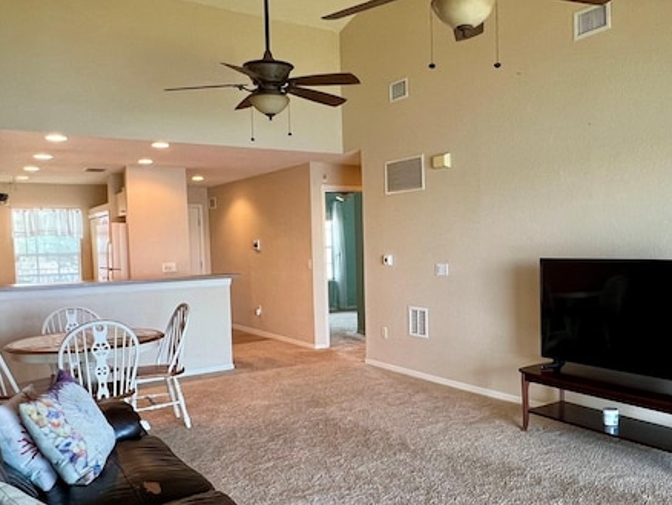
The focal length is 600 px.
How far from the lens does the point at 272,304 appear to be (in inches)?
349

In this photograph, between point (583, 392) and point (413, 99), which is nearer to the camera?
point (583, 392)

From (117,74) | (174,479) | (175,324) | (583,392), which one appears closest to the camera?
(174,479)

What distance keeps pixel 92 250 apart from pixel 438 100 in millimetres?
7827

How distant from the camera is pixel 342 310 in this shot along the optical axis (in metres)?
11.3

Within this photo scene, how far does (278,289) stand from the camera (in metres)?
8.64

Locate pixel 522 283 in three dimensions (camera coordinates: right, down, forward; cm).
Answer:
(156, 26, 488)

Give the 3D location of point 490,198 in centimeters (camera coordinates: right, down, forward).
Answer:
(134, -47, 514)

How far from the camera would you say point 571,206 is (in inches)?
174

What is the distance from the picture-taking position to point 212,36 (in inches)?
247

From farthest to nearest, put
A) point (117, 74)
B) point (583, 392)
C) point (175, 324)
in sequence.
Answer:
point (117, 74)
point (175, 324)
point (583, 392)

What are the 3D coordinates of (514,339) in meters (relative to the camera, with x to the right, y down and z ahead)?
(1.53, 0.75, 4.98)

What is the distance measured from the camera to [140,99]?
236 inches

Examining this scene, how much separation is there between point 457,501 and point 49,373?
433 cm

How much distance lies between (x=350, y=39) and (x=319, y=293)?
123 inches

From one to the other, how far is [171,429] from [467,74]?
3.86m

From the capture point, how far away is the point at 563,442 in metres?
3.95

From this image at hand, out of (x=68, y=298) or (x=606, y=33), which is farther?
(x=68, y=298)

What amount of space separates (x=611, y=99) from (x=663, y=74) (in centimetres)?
39

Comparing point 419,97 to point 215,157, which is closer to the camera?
point 419,97

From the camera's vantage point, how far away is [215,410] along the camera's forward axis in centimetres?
516

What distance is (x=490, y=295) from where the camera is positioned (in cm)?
519

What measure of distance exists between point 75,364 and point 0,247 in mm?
7851
